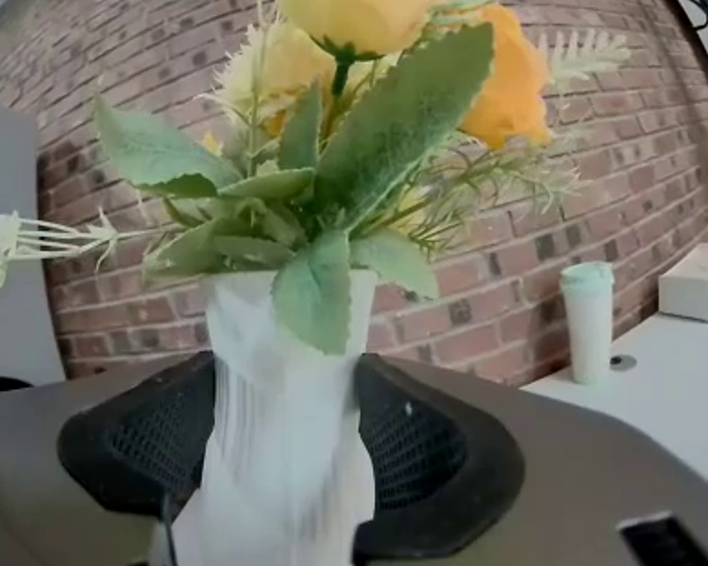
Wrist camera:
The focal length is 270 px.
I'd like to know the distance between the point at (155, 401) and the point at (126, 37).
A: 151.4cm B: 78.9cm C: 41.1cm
B: 78.9cm
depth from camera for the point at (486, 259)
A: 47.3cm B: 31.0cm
A: 47.3cm
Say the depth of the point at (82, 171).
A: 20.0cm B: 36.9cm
B: 36.9cm
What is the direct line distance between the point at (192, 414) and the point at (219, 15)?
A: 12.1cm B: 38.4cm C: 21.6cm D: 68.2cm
D: 68.2cm
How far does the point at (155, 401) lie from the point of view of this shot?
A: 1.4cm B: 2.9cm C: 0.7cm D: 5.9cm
D: 5.9cm
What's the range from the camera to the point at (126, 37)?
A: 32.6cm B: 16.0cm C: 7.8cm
A: 32.6cm
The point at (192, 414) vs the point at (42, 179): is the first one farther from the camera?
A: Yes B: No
B: No
